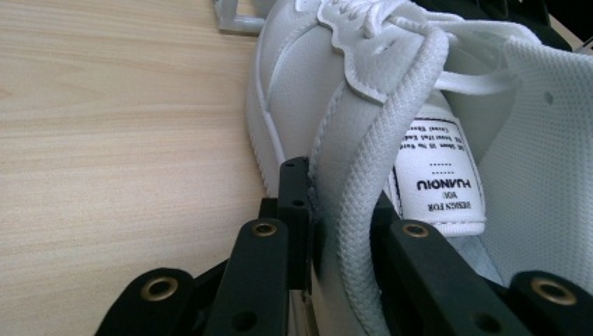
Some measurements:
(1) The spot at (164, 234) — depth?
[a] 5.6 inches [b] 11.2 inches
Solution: [a]
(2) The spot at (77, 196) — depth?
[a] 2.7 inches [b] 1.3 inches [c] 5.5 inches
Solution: [c]
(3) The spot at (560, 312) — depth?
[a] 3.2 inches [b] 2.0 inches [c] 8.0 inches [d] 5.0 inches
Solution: [b]
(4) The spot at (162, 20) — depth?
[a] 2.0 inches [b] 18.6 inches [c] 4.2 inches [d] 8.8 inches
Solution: [d]
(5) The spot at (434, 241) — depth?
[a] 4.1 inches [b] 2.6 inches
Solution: [b]
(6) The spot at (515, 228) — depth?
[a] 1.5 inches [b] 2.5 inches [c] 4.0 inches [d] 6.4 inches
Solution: [c]
